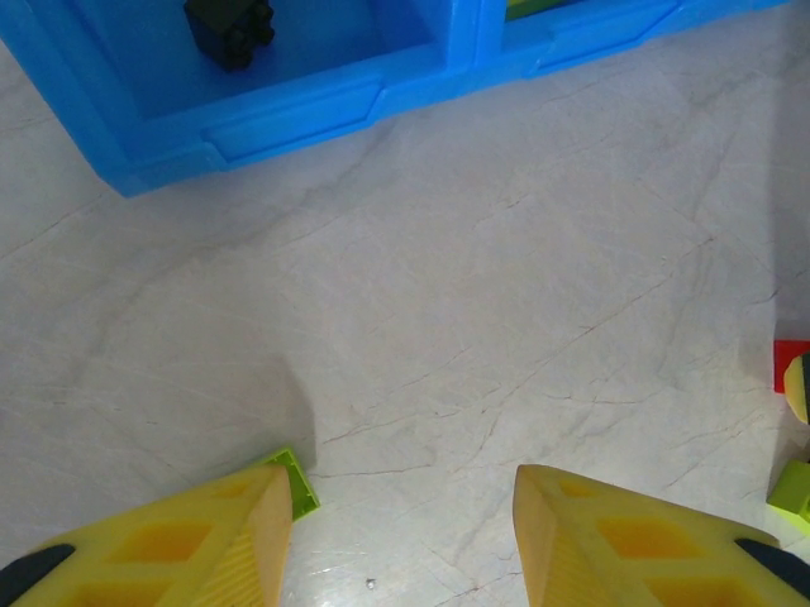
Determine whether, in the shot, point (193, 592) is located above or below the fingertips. Below
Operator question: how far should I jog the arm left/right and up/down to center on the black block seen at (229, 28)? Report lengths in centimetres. Left by 7.2 centimetres, up by 8.6 centimetres
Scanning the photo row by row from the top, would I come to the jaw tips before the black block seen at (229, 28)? No
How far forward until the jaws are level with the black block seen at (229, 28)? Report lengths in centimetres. 17.3 centimetres
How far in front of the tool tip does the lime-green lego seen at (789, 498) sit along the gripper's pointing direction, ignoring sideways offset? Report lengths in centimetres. 13.5 centimetres
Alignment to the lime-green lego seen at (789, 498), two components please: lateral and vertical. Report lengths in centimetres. Right by 22.2 centimetres, down by 15.0 centimetres
